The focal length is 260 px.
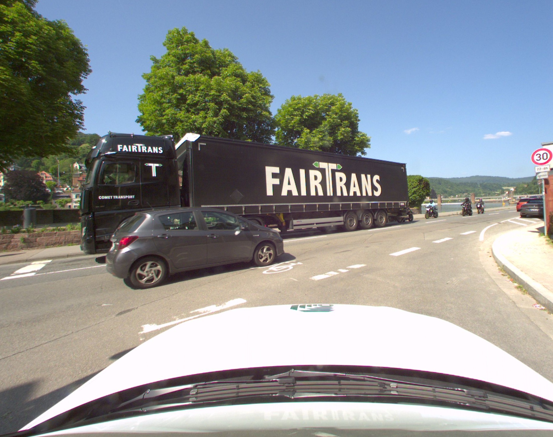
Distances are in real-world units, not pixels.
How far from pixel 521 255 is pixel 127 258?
27.4 ft

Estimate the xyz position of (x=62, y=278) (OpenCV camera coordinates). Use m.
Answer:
(-4.67, 1.29, 6.60)

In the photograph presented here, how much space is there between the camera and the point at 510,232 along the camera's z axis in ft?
32.0

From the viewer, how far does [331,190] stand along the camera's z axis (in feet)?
42.4

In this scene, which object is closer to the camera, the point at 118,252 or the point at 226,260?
the point at 118,252

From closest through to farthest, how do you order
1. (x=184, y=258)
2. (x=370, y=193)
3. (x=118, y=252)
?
(x=118, y=252) → (x=184, y=258) → (x=370, y=193)

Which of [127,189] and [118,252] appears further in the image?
[127,189]

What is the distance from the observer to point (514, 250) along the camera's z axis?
637 cm

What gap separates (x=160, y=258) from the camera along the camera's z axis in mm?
5513

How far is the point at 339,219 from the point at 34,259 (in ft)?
38.6

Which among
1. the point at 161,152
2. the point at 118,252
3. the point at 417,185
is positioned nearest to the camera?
the point at 118,252

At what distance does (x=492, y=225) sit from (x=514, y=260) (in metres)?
10.4

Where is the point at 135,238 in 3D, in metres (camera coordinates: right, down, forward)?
(-2.57, 0.35, 5.31)

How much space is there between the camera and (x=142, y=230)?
5.54 metres

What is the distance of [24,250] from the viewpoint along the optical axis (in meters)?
12.1

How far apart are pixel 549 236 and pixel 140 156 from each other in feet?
44.0

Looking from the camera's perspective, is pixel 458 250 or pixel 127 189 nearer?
pixel 458 250

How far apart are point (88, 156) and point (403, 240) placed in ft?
34.4

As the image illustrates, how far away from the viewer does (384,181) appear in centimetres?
1522

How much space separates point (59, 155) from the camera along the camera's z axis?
48.6 ft

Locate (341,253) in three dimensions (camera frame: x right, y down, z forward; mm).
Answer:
(1960, 1009, 7766)

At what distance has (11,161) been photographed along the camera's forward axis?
18528mm

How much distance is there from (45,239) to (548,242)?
18398 millimetres
